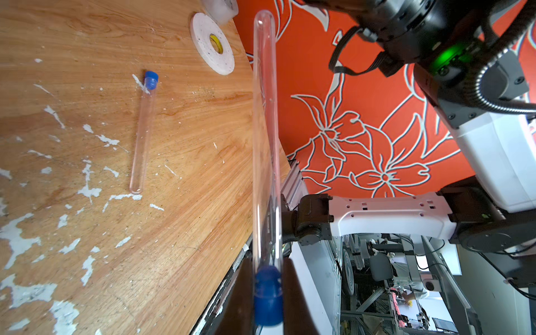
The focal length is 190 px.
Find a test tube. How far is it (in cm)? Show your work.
Pixel: (151, 77)
Endpoints: (136, 194), (152, 71)
Size in the image = sqrt((152 - 136)^2 + (194 - 71)^2) = 124 px
Actual size ≈ 15.9 cm
Depth = focal length * actual size / size in the image = 190 * 15.9 / 124 = 24.4 cm
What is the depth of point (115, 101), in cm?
22.5
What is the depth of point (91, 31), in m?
0.220
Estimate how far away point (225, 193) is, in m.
0.349
